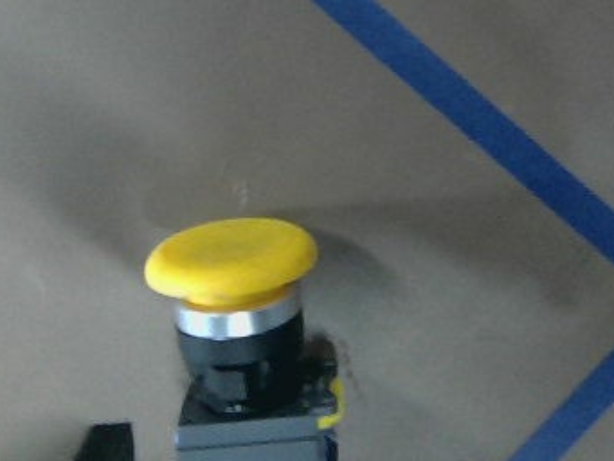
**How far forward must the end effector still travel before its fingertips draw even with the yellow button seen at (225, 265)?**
3.5 cm from the fingertips.

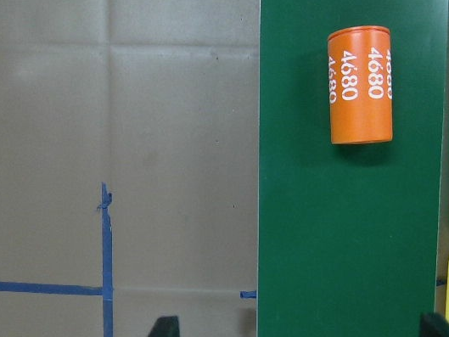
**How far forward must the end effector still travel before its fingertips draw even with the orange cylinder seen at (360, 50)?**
14.0 cm from the fingertips.

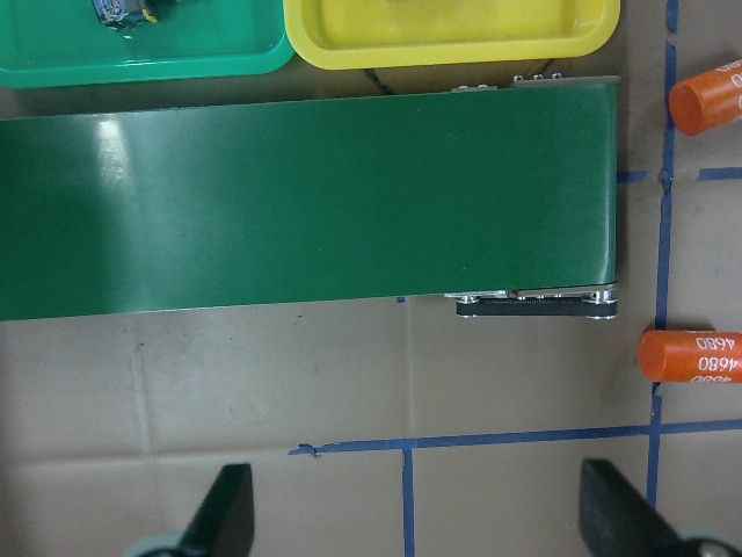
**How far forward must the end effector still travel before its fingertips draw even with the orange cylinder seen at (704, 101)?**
28.6 cm from the fingertips.

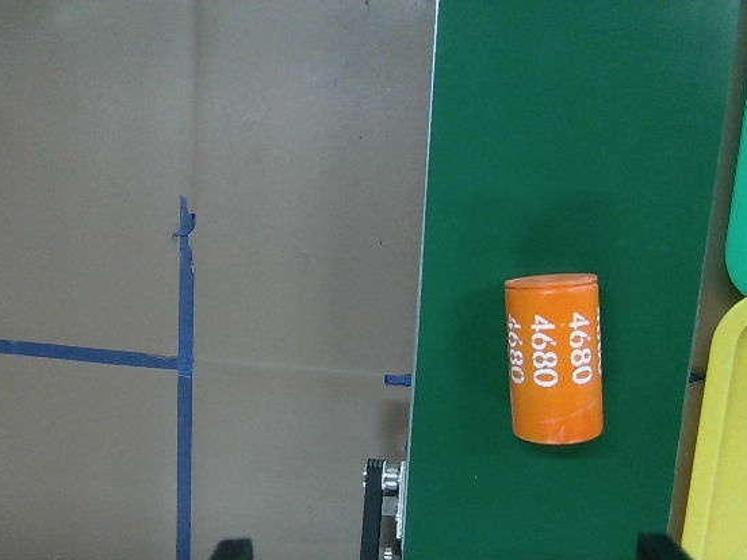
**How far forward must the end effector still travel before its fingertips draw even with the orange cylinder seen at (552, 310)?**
15.4 cm from the fingertips.

